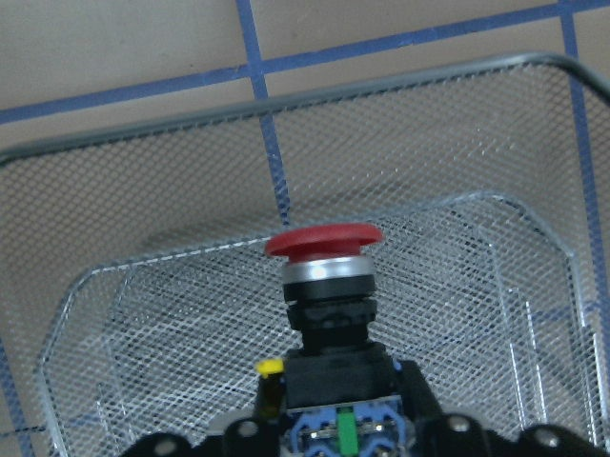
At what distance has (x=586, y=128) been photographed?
1.113 ft

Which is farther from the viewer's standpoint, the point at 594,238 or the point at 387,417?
the point at 594,238

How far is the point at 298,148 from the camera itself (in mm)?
330

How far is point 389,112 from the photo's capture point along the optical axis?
0.33 meters

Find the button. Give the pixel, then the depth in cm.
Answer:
(324, 249), 15.8 cm

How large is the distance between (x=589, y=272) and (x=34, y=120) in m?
0.44

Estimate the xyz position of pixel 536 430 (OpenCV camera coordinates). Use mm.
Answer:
(55, 50, 106)

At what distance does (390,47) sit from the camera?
1.071 ft

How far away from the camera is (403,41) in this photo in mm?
326

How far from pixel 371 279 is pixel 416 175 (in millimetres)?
197

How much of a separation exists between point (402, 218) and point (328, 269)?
0.19 meters

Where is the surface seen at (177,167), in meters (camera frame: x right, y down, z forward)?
(-0.099, -0.044, 0.327)

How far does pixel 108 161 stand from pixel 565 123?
0.35 metres

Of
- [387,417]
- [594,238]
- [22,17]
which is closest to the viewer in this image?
[387,417]

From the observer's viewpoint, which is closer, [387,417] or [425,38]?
[387,417]

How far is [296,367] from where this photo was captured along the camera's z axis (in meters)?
0.14

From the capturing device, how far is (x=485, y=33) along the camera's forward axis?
0.33 meters

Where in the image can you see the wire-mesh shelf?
(429, 125)

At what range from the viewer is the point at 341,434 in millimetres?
130
